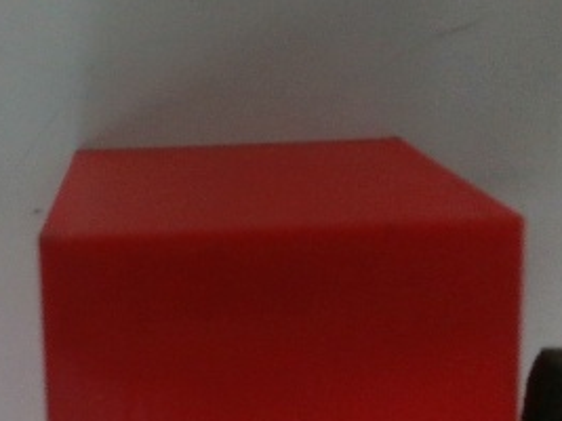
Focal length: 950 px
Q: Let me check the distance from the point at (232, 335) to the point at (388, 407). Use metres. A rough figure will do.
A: 0.02 m
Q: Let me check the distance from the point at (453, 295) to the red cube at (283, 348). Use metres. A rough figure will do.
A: 0.02 m
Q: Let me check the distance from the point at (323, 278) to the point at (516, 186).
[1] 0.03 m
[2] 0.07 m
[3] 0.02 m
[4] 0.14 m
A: 2
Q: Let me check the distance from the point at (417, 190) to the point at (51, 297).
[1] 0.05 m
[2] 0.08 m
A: 1
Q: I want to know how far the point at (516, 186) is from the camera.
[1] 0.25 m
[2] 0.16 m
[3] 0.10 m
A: 2
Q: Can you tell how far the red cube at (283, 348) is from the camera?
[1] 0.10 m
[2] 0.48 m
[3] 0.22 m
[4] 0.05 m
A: 1
